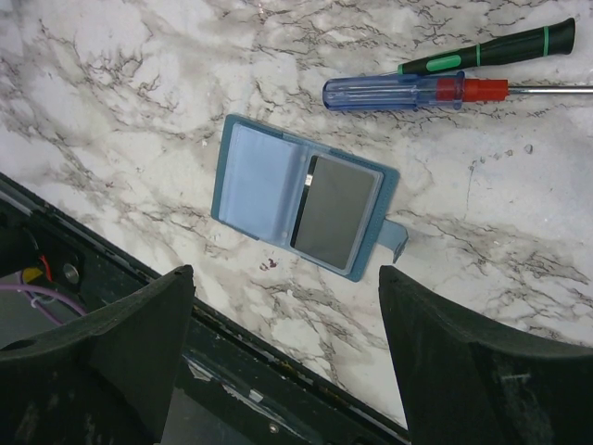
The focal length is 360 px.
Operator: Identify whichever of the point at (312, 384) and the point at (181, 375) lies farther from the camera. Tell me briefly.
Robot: The point at (181, 375) is the more distant one.
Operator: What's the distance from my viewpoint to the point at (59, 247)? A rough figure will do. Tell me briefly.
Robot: Looks like 49 cm.
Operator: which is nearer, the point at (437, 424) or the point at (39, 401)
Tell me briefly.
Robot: The nearer one is the point at (39, 401).
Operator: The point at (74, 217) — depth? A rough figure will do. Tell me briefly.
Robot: About 47 cm from the camera.
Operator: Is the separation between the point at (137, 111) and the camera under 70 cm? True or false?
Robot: True.
